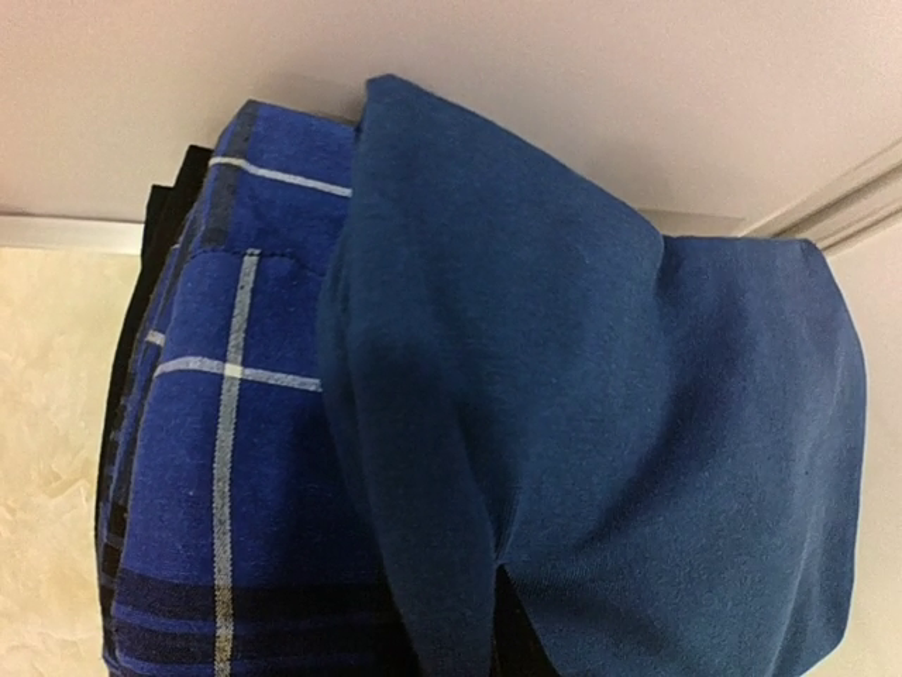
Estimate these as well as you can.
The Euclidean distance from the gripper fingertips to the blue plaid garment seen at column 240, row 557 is 5 cm.
